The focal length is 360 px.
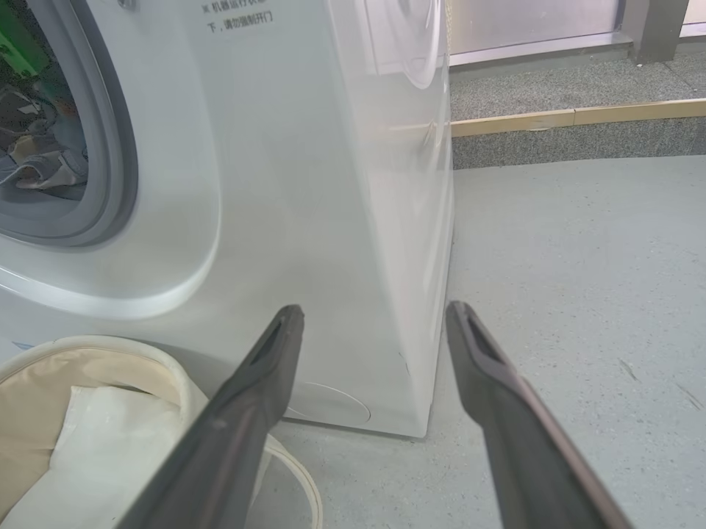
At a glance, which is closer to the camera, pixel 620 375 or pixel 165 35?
pixel 165 35

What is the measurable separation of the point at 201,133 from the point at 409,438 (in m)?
0.41

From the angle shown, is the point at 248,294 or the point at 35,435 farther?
the point at 35,435

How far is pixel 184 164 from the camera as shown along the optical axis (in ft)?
0.73

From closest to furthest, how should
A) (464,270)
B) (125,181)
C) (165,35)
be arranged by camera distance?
1. (165,35)
2. (125,181)
3. (464,270)

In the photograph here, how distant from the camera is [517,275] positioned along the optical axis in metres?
0.60

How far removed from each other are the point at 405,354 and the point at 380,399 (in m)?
0.09

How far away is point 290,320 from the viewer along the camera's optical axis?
0.10 m

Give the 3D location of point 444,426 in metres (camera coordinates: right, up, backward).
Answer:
(0.113, -0.203, -0.443)

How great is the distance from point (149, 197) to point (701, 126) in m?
0.98

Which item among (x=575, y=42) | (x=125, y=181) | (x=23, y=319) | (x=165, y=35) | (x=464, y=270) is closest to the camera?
(x=165, y=35)

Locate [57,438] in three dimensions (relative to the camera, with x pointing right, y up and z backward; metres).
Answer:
(-0.362, -0.214, -0.446)

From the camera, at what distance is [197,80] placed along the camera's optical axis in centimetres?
16.2

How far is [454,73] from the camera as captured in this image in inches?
38.26

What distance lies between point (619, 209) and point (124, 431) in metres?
0.86

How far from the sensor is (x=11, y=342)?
536mm

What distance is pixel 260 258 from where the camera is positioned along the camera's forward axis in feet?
0.79

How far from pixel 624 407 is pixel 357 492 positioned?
1.105 ft

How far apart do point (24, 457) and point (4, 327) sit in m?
0.19

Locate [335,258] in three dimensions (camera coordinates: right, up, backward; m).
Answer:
(-0.011, 0.003, -0.223)

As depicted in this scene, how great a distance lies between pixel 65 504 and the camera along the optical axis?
0.39m

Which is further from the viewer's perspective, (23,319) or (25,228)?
(23,319)

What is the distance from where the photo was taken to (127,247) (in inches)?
12.27
